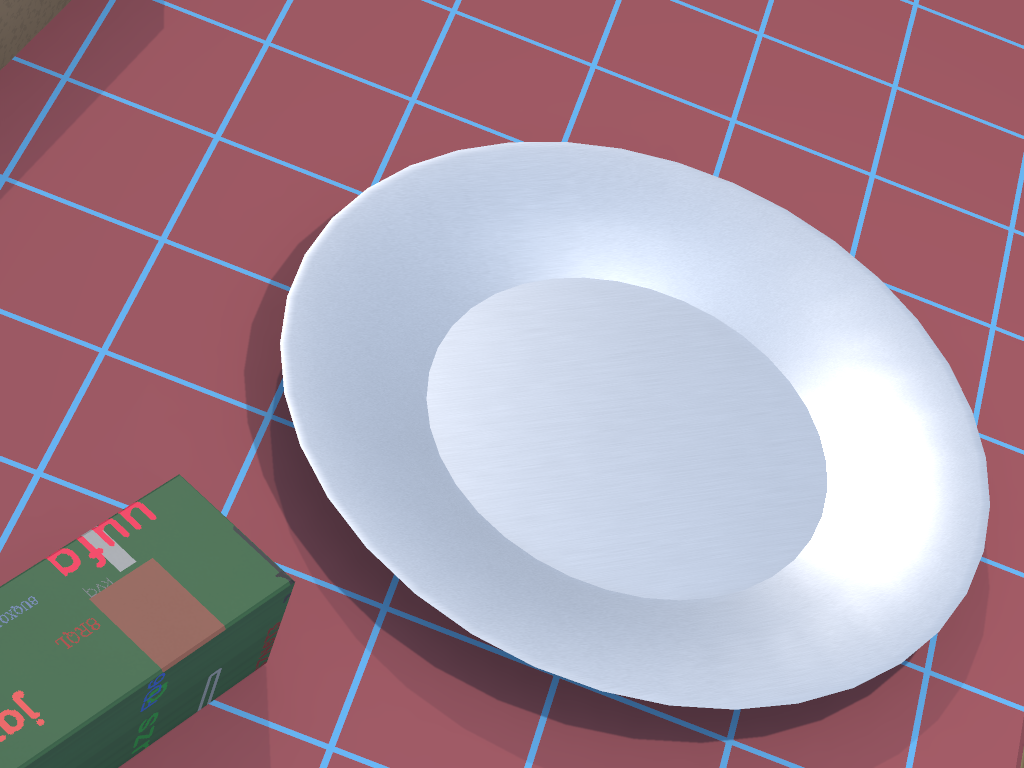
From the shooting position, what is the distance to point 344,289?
83.2cm

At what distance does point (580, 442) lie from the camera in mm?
832

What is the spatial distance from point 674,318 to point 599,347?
0.103ft

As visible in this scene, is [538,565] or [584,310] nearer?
[538,565]

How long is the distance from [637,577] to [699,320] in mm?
112

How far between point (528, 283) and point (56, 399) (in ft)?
0.525

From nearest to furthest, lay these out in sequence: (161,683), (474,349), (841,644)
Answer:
(161,683), (841,644), (474,349)

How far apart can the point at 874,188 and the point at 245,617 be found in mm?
333

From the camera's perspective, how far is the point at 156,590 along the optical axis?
27.94 inches

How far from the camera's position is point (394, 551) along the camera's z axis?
76.7 centimetres

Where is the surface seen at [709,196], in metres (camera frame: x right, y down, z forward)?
(0.064, -0.061, 0.903)

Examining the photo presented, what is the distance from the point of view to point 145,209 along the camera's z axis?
852mm

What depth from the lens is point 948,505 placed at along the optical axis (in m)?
0.840

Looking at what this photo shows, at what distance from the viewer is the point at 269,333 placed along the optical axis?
832mm

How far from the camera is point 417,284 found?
84.9 centimetres

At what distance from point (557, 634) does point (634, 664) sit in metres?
0.023

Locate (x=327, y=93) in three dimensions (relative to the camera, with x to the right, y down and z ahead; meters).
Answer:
(-0.060, -0.095, 0.910)

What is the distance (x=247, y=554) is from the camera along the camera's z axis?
725 mm

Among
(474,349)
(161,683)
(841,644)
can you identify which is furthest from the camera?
(474,349)

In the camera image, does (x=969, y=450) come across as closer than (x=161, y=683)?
No

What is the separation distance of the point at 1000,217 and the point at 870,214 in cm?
5.1

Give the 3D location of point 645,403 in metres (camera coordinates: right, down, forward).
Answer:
(0.041, 0.006, 0.850)

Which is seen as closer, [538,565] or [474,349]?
[538,565]
